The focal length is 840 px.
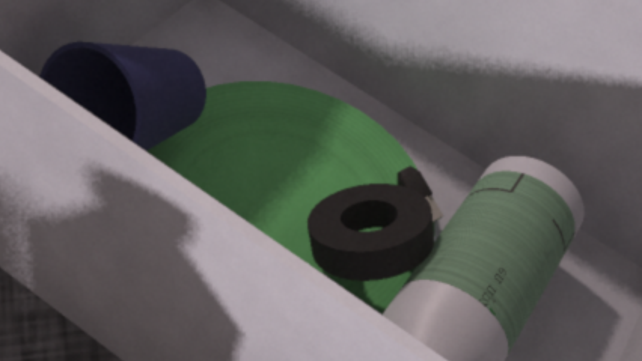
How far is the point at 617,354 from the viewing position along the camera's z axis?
1.645ft

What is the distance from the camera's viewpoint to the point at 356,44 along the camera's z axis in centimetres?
56.4

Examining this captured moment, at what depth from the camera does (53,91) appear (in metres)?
0.31

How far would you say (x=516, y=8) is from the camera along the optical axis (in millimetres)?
479

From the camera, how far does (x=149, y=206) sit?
31.9 cm

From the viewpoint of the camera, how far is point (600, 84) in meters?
0.48
